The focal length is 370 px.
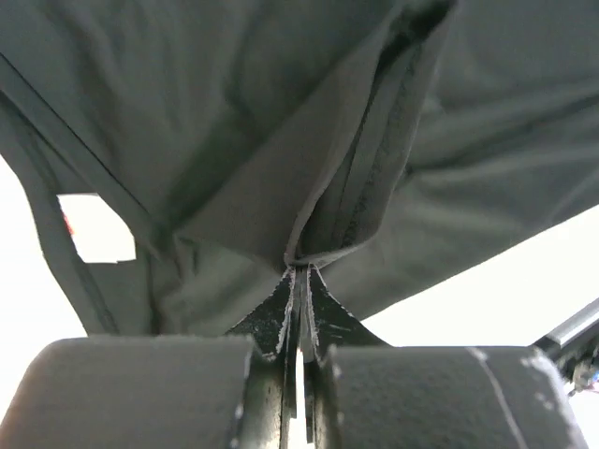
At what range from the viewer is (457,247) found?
11.22 inches

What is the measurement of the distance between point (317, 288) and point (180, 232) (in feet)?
0.308

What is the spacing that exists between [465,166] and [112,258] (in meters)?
0.219

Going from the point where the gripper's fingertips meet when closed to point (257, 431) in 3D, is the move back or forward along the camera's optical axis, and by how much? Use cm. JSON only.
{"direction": "back", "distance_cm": 10.3}

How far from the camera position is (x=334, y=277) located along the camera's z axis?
0.787 ft

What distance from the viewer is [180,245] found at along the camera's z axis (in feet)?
0.601

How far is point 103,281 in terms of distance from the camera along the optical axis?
175 mm

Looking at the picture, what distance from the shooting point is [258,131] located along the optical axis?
175 millimetres

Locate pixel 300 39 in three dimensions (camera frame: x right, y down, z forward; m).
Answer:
(-0.002, -0.087, 0.170)

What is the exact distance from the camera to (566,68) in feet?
0.887

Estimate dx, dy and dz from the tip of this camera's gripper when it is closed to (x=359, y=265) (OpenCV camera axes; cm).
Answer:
(3.9, 0.8, 9.7)

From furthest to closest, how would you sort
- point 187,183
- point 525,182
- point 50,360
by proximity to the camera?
point 525,182 → point 187,183 → point 50,360

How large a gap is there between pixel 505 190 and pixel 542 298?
0.181 metres

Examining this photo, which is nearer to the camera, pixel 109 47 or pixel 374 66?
pixel 109 47

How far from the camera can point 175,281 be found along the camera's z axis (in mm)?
192

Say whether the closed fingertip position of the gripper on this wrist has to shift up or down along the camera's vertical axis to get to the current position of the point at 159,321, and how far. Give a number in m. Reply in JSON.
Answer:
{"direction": "down", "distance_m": 0.032}

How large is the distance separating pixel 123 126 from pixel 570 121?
1.031ft

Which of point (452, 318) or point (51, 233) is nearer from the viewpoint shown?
point (51, 233)

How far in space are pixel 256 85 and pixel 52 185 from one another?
0.096 m

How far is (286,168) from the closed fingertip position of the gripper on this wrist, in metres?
0.054

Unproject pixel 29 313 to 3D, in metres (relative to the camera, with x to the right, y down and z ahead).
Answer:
(-0.127, 0.040, 0.167)

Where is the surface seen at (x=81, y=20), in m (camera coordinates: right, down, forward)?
(-0.085, -0.078, 0.138)

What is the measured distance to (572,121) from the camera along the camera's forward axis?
28.4 centimetres

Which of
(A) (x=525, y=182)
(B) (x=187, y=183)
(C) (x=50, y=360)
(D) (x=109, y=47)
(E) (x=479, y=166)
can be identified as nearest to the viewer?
(C) (x=50, y=360)

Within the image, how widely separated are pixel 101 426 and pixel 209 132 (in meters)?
0.153

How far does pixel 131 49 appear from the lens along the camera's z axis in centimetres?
14.8

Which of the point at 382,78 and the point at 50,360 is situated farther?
the point at 382,78
